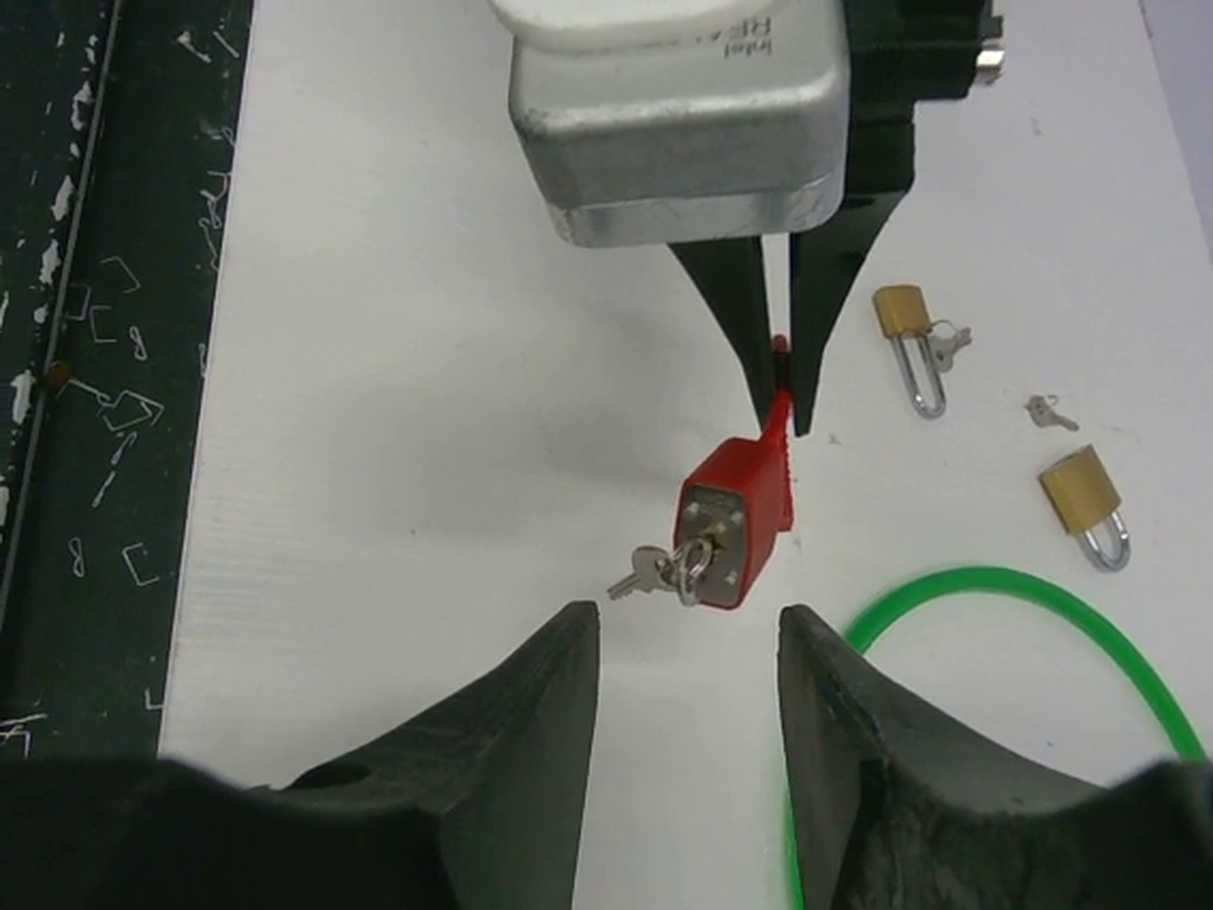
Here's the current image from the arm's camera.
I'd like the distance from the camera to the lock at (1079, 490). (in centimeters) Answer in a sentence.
From where the picture was taken, the lock at (1079, 490) is about 47.2cm away.
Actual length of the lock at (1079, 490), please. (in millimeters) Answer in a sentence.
Judging from the image, the lock at (1079, 490) is about 74mm long.
